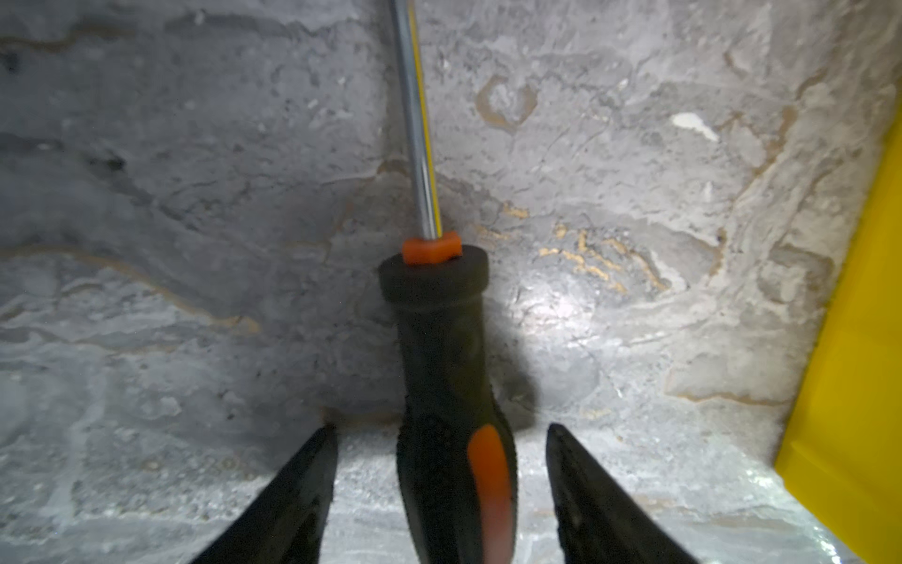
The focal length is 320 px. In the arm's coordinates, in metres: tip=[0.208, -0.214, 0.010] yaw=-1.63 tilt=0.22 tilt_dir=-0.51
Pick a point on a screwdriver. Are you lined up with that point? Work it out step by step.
Screwdriver: pixel (455, 437)
Where the gripper would land: (442, 451)
Error right in the image ~ 0.001 m
Error up in the image ~ 0.020 m
Image right, in the arm's axes = (cos(yaw), sin(yaw)) = (cos(-1.63), sin(-1.63)) = (-0.059, -0.998)
Image up, in the arm's axes = (-sin(yaw), cos(yaw)) = (0.998, -0.059)
Move = error right * image right + error up * image up = 0.001 * (-0.059, -0.998) + 0.020 * (0.998, -0.059) = (0.020, -0.002) m
Target = tip + move = (0.208, -0.214) + (0.020, -0.002) = (0.228, -0.216) m
Distance to move = sqrt(0.020**2 + (-0.002)**2) = 0.02010 m
Lined up (within 0.02 m)? 0.02010 >= 0.02, so no
